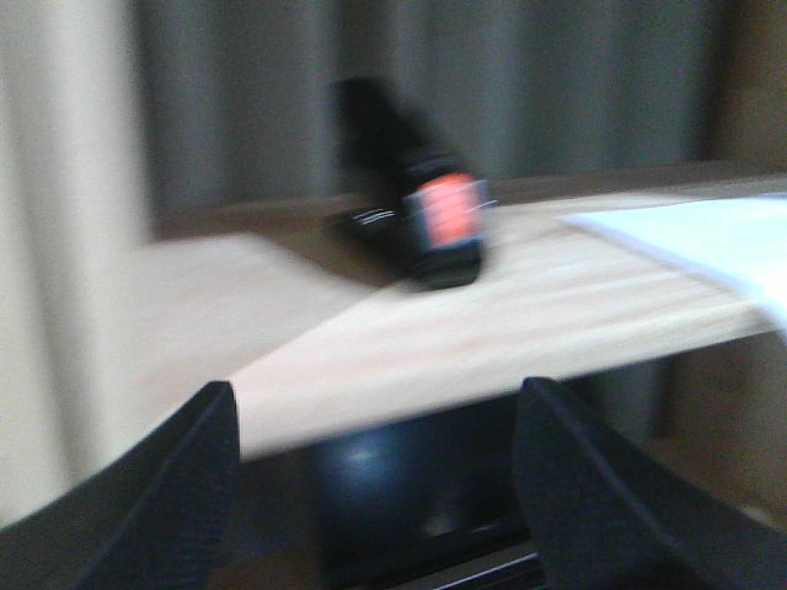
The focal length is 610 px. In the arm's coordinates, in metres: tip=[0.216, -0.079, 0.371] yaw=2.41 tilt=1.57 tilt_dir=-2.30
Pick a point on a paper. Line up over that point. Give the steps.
Paper: pixel (742, 258)
Spot straight below the gripper: (380, 577)
Offset right in the picture ~ 0.189 m
Offset up in the picture ~ 0.192 m
Picture right, in the arm's axes = (cos(yaw), sin(yaw)) = (cos(2.41), sin(2.41)) = (-0.744, 0.668)
Picture up, in the arm's axes = (-sin(yaw), cos(yaw)) = (-0.668, -0.744)
Move = offset right * picture right + offset up * picture up = 0.189 * (-0.744, 0.668) + 0.192 * (-0.668, -0.744) = (-0.269, -0.017) m
Target = tip + move = (0.216, -0.079) + (-0.269, -0.017) = (-0.053, -0.096) m
Length of the move = sqrt((-0.269)**2 + (-0.017)**2) = 0.270 m
Lined up to begin with (within 0.02 m)? 0.270 >= 0.02, so no
